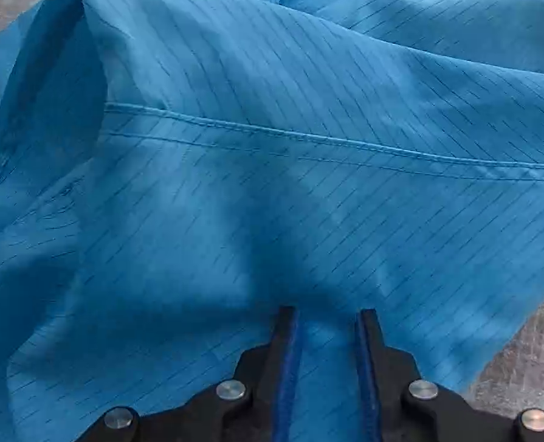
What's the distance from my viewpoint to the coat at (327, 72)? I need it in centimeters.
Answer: Estimated at 10.7 cm.
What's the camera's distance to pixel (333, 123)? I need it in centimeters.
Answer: That's 10.9 cm.
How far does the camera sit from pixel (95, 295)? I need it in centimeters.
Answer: 11.4 cm from the camera.
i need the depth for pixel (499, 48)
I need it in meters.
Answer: About 0.136 m from the camera.
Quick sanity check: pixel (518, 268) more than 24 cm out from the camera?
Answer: Nope.
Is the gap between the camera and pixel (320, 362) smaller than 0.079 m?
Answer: Nope.
